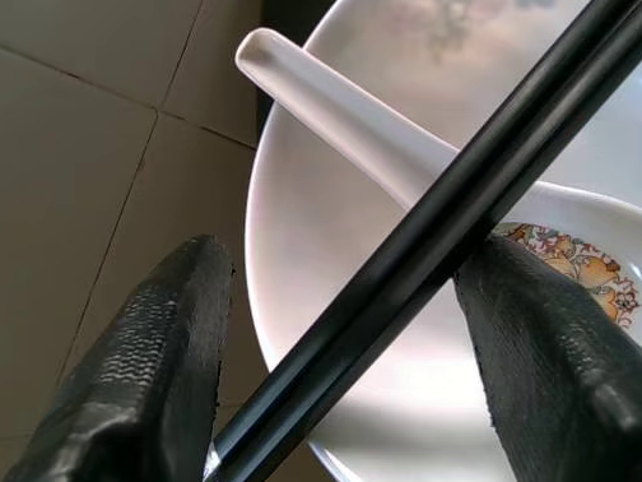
Query: Compare the depth of point x=629, y=346 and point x=477, y=143; which is closer to the camera?
Result: Point x=629, y=346.
Query: Can you tell how far the white ceramic spoon @ x=338, y=109 is from the camera? Give it in centimeters.
Result: 14.4 centimetres.
Query: Along the viewing direction, how far away is point x=350, y=445? Give it in centimeters.
Result: 13.0 centimetres.
Query: The white plate @ x=297, y=223 vs point x=573, y=324: is the first one nearer the camera? True or false?
Result: False.
Query: Tell me how far into the scene point x=539, y=459 sits, measured from the camera. Give it in centimeters.
Result: 7.1 centimetres.
